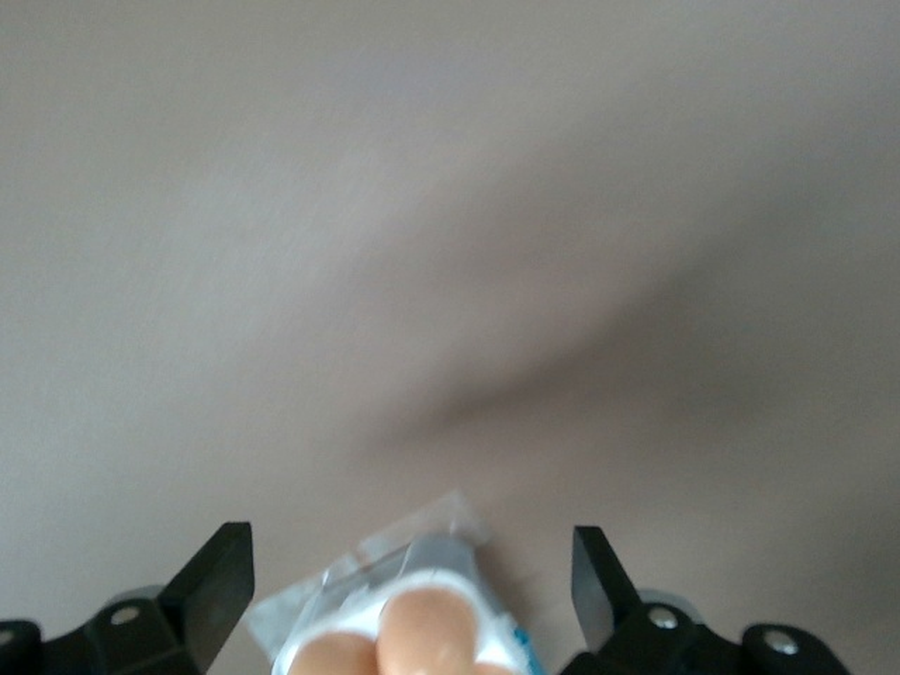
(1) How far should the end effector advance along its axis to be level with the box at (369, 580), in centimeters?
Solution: 8.8 centimeters
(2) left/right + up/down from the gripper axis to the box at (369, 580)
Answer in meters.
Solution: 0.029 meters left; 0.065 meters down
